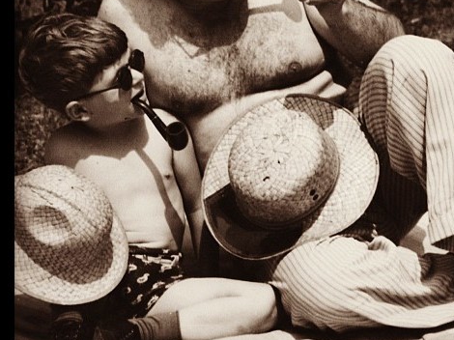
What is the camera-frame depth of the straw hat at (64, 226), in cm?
246.9
